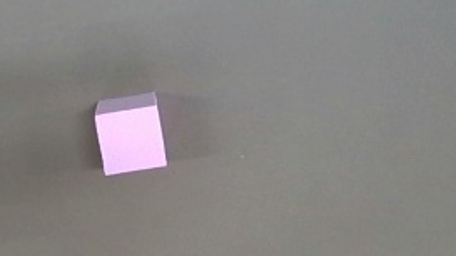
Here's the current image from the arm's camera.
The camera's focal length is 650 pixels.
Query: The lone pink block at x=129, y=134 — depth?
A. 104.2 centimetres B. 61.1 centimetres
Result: B. 61.1 centimetres
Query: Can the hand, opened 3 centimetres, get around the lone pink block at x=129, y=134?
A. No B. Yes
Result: A. No
